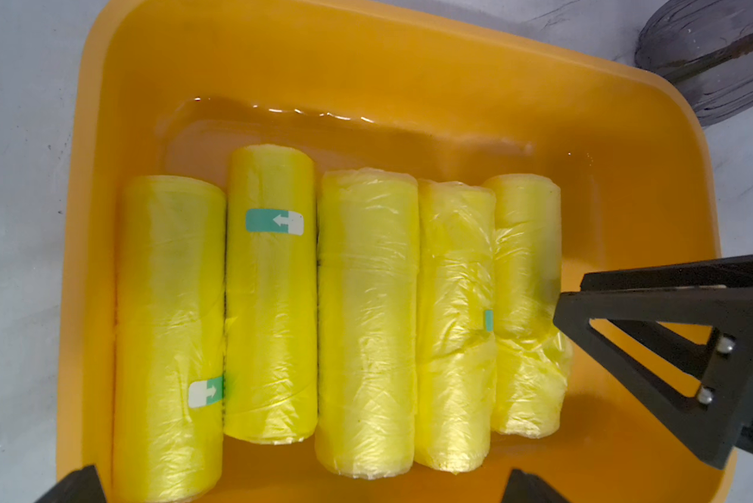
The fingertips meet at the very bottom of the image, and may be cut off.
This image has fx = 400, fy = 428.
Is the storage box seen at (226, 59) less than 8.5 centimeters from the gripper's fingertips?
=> no
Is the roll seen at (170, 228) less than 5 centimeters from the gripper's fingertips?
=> no
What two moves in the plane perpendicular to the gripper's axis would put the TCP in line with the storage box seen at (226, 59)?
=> 4.6 centimeters left, 8.5 centimeters up
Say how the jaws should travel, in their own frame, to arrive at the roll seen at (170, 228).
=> 5.7 centimeters left, 3.3 centimeters up, 7.9 centimeters forward
